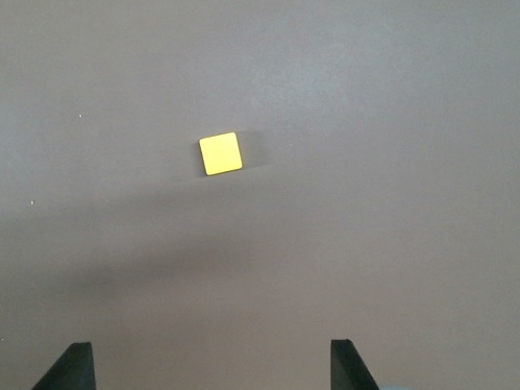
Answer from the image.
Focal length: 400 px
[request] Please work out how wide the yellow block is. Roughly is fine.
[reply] 50 mm
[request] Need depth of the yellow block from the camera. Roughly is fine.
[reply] 557 mm
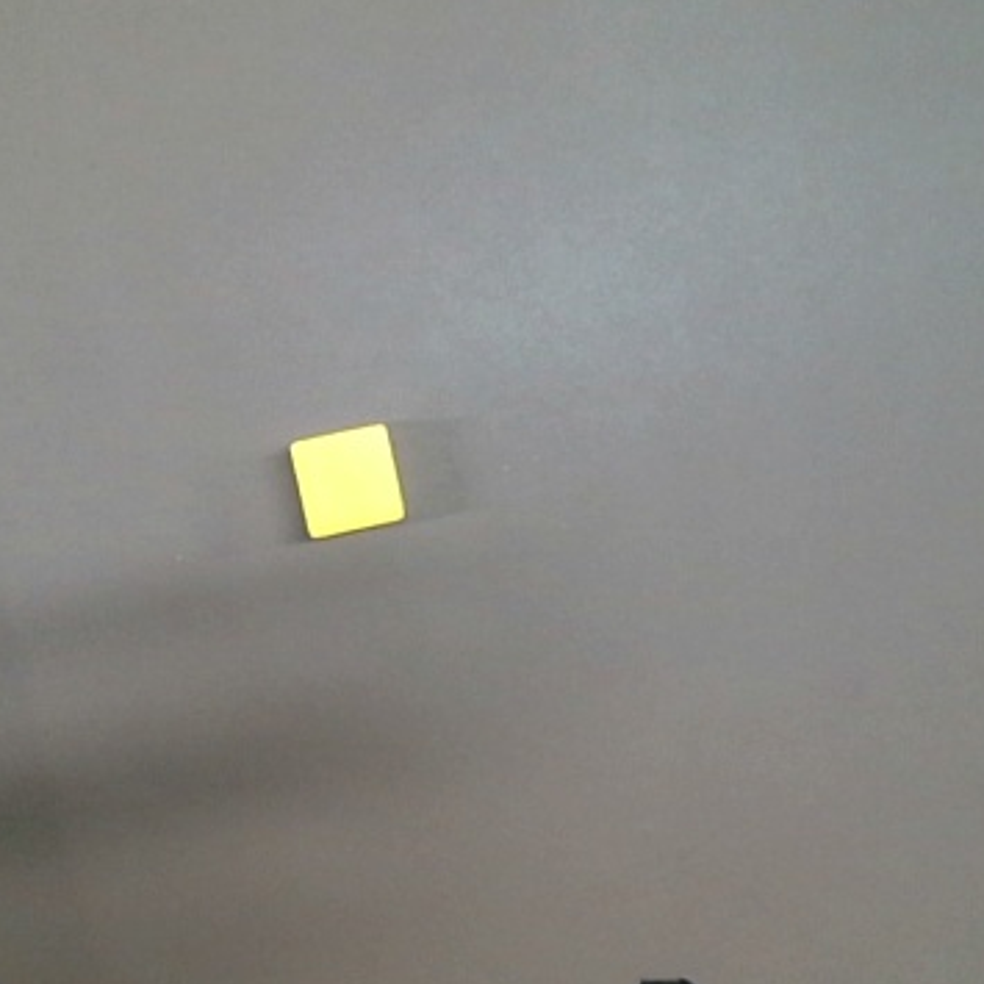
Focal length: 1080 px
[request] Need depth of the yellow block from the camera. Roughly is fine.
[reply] 552 mm
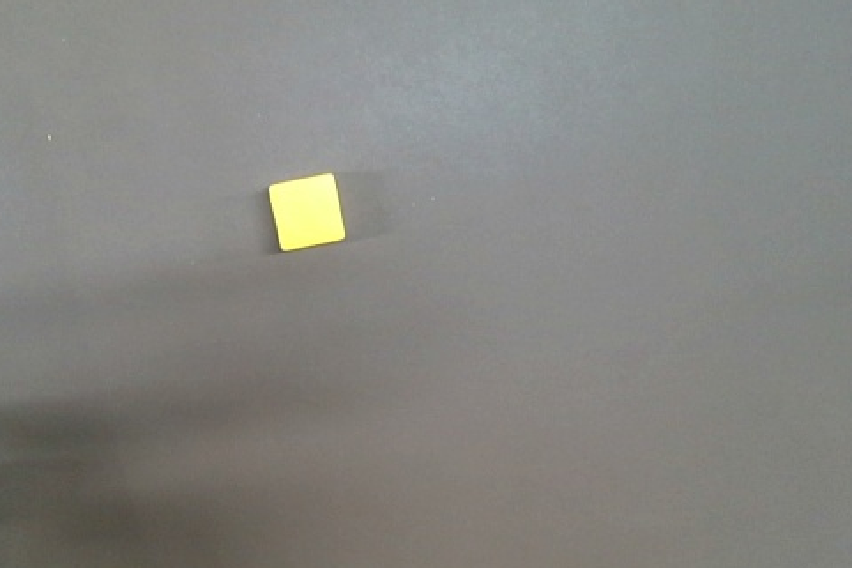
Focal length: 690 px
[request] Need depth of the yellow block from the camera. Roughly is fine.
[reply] 516 mm
